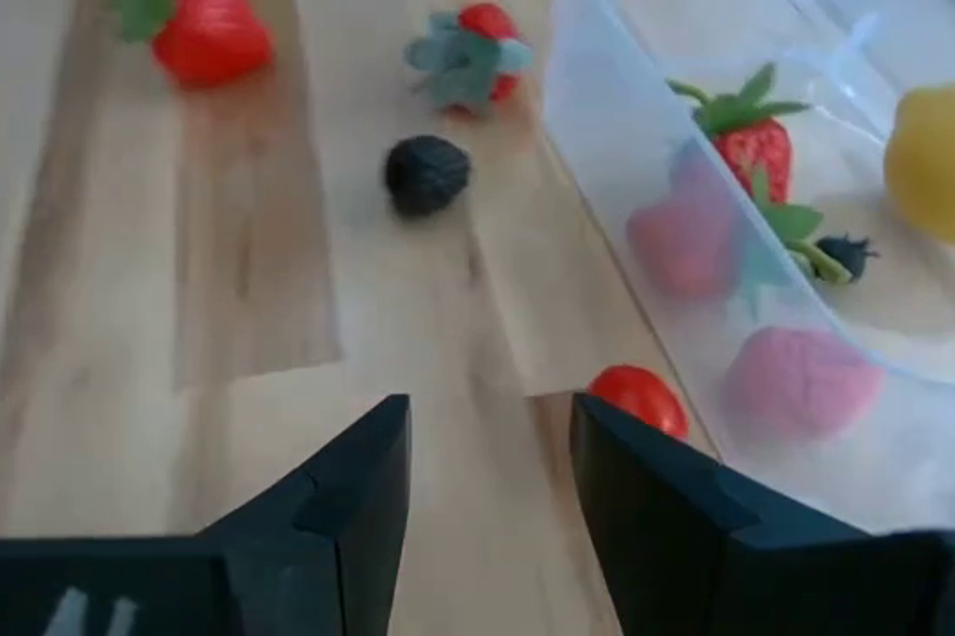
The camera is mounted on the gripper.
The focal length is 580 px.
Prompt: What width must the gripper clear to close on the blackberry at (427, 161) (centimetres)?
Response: 2.6 centimetres

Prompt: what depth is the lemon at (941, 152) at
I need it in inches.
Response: 6.3 inches

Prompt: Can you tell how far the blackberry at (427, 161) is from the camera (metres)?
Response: 0.165 metres

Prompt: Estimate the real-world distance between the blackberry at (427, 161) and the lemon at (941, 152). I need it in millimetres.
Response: 145 millimetres

